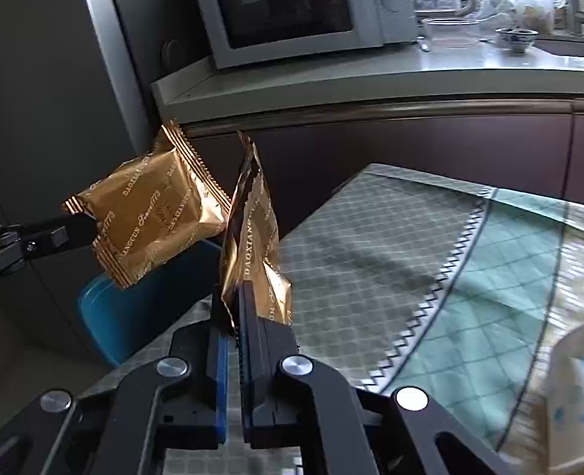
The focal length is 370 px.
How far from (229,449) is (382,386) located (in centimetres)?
9.9

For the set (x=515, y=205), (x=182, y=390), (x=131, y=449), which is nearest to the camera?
(x=131, y=449)

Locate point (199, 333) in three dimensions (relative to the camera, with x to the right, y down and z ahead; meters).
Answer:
(-0.024, 0.026, 0.094)

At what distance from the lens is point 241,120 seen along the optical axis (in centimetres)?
61.1

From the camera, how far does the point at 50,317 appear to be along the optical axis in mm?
1032

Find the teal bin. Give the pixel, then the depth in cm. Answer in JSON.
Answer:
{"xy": [130, 312], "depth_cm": 47.0}

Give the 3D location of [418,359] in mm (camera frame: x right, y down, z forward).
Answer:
(86, 81, 228)

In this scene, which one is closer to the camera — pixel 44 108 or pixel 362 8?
pixel 44 108

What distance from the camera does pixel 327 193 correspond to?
26.13 inches

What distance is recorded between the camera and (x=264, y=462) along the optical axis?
185mm

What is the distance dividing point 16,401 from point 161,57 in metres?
1.311

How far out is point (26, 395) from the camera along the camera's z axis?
3.384 ft

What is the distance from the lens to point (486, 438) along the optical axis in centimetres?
17.0

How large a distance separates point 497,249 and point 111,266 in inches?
11.90

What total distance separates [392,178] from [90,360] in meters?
1.229

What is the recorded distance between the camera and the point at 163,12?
2.094 ft

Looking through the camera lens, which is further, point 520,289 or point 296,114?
point 296,114

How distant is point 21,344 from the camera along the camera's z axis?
3.931 feet
